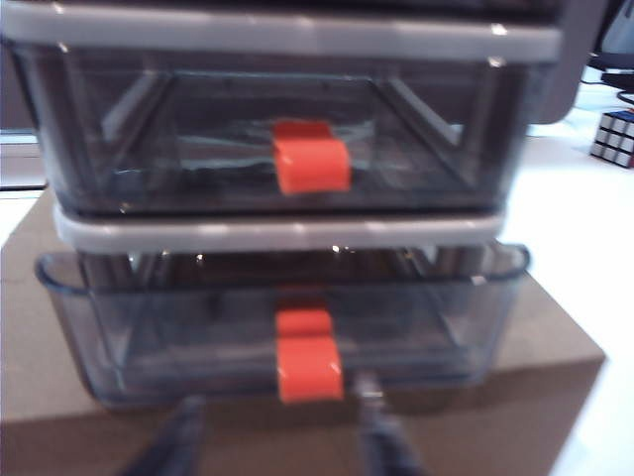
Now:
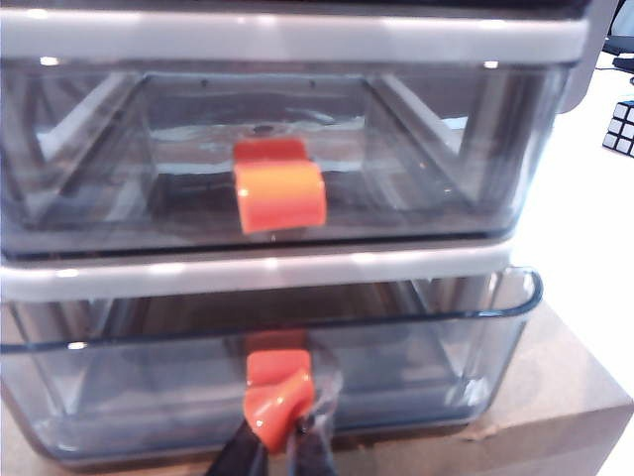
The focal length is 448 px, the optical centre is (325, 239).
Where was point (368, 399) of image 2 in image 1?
[378, 351]
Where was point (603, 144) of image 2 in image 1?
[591, 153]
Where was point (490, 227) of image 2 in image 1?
[484, 202]
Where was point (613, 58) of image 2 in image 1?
[601, 73]
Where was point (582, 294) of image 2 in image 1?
[569, 288]
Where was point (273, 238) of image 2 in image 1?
[300, 206]
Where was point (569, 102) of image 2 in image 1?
[559, 114]
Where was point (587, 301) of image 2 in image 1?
[573, 295]
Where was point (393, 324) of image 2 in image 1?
[402, 284]
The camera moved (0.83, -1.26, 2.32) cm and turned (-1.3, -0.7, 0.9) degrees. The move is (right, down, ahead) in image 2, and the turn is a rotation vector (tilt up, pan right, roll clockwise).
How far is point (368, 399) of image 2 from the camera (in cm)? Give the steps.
In image 1: (378, 351)
Lens distortion: small
With the camera's turn undone = (378, 351) rotated by (1.3, 0.7, -0.9) degrees = (385, 340)
Shift in y = 340 - 399 = -59 px
Pixels from centre = 340 - 239 = 101 px
Depth = (focal length · move down - pixels from centre · move ahead) / shift = (448 · (-1.26) - 101 · 2.32) / (-59) = (-564.48 - 234.32) / (-59) = -798.8 / (-59) = 13.5 cm
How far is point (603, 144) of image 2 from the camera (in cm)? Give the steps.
In image 1: (591, 153)
Lens distortion: small
With the camera's turn undone = (591, 153) rotated by (1.3, 0.7, -0.9) degrees = (598, 137)
Shift in y = 137 - 144 = -7 px, too small to triangulate
Depth by eye ≈ 58.7 cm
